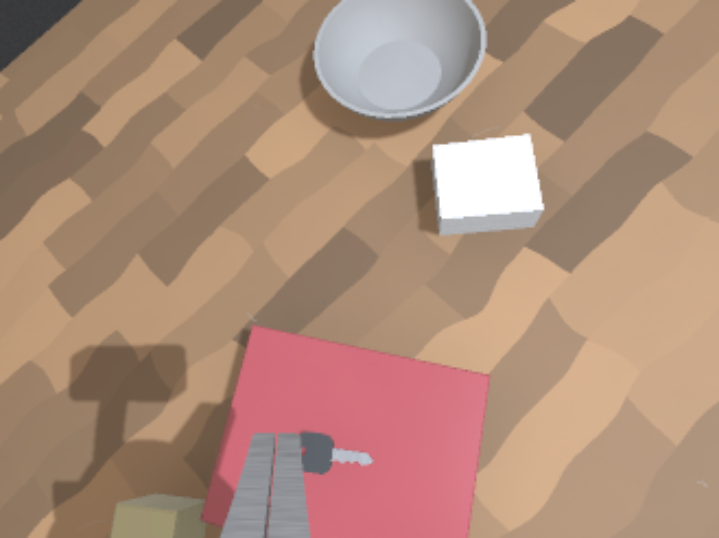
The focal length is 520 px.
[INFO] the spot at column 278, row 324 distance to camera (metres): 0.33
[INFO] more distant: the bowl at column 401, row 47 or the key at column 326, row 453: bowl
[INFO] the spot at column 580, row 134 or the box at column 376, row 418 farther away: spot at column 580, row 134
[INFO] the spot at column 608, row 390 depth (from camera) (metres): 0.30
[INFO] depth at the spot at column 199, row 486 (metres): 0.30
